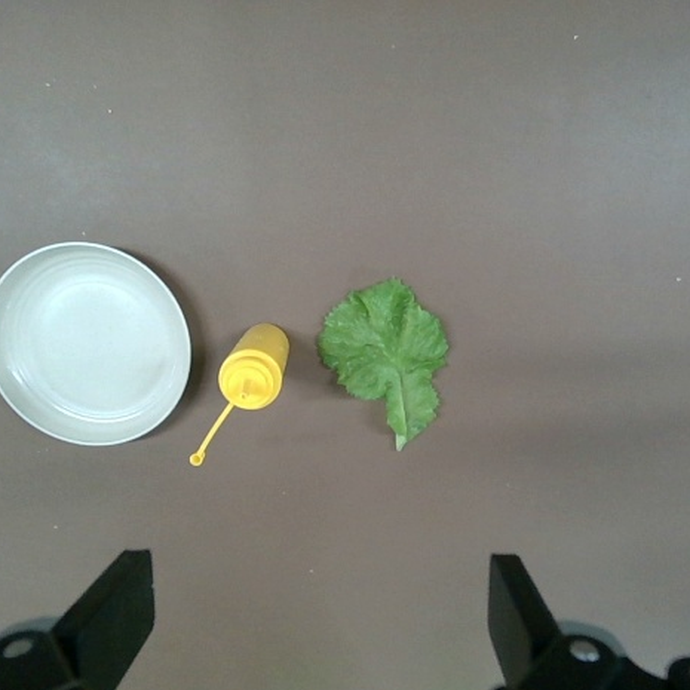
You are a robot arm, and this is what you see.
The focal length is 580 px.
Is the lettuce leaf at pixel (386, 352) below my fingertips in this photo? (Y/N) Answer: N
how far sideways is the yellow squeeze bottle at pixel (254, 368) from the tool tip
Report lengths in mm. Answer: left by 69 mm
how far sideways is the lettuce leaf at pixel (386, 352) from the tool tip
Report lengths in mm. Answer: right by 35 mm
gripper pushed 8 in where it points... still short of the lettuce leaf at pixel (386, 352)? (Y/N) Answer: Y
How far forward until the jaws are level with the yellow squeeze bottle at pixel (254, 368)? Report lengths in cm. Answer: 27.2 cm
